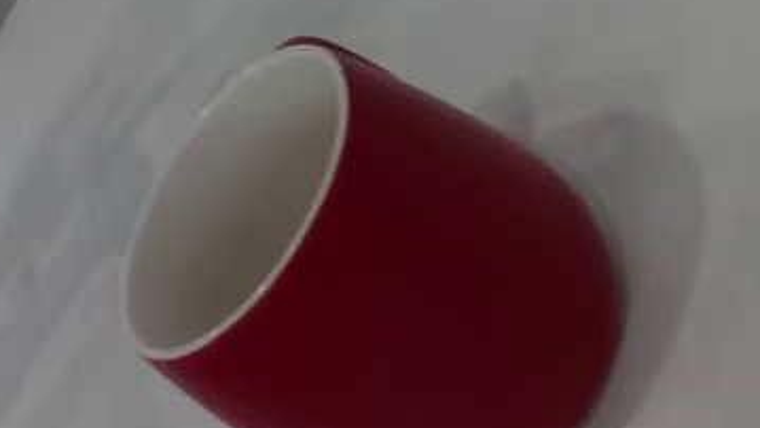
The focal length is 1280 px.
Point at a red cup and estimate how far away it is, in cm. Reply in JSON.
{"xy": [380, 289], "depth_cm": 26.1}
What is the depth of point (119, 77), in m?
0.640
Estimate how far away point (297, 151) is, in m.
0.313
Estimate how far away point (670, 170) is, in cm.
30.4
